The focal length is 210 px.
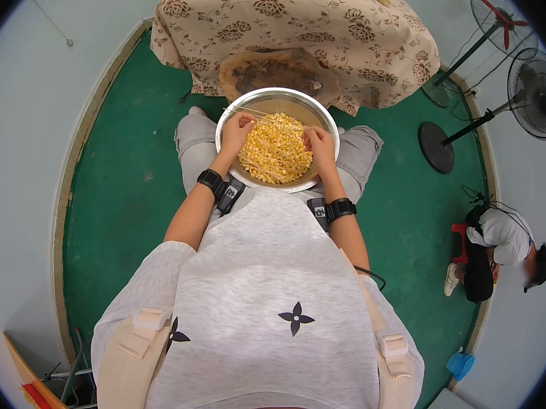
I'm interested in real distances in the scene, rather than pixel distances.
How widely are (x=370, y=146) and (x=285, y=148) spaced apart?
0.834ft

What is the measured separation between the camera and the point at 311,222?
37.3 cm

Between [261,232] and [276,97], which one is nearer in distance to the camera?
[261,232]

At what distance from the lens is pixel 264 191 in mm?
381

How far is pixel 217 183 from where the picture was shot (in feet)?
1.320

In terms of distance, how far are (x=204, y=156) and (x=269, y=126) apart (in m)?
0.203

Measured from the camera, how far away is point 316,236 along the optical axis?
368mm

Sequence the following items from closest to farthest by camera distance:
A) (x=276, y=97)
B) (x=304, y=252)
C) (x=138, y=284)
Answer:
(x=138, y=284), (x=304, y=252), (x=276, y=97)

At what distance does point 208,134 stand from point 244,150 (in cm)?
11.4

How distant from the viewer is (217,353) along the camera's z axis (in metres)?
0.147

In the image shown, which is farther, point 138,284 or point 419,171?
point 419,171

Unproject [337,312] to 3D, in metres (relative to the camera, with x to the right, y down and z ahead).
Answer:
(0.067, 0.111, 0.189)

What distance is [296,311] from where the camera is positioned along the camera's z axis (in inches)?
7.76

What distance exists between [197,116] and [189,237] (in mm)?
464

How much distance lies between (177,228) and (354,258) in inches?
12.79

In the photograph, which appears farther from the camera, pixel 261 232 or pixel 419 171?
pixel 419 171

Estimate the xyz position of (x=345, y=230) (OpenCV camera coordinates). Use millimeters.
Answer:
(139, 49, 382)

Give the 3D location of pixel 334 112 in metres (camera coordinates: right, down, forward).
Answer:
(0.379, -0.568, 1.169)

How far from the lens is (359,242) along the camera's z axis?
37.8 centimetres

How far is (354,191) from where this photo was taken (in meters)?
0.498

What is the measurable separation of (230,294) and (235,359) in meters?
0.069

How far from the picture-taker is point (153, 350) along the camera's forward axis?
0.117 metres

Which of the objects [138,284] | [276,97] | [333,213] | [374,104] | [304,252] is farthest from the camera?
[374,104]
